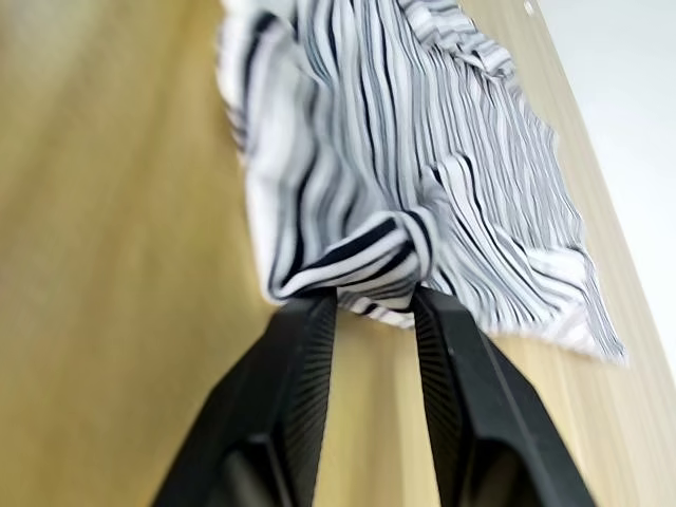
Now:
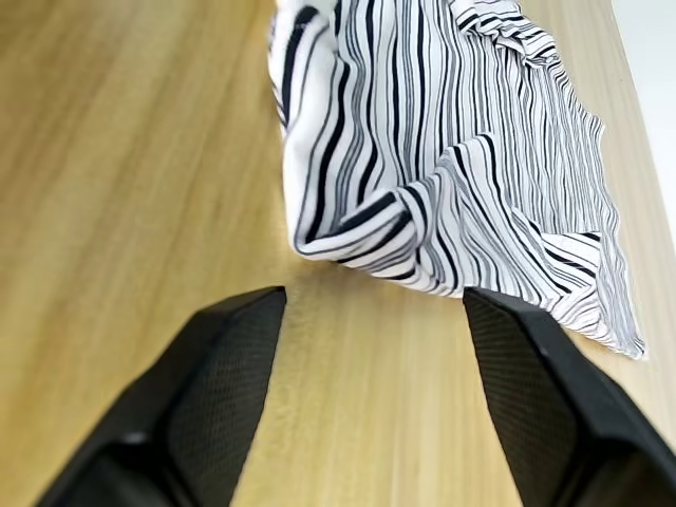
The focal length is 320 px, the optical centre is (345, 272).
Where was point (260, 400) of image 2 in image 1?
on the gripper
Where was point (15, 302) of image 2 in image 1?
out of view
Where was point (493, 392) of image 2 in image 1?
on the gripper
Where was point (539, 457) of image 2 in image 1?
on the gripper
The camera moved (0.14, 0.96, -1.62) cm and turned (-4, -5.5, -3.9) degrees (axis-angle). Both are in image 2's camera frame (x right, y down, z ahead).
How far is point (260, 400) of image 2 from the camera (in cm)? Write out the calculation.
Same point in image 1: it moves with the camera, so can't triangulate
Depth by eye ≈ 8.4 cm
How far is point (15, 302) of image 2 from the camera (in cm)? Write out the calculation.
Same point in image 1: out of view, so can't triangulate
Depth by eye ≈ 8.7 cm
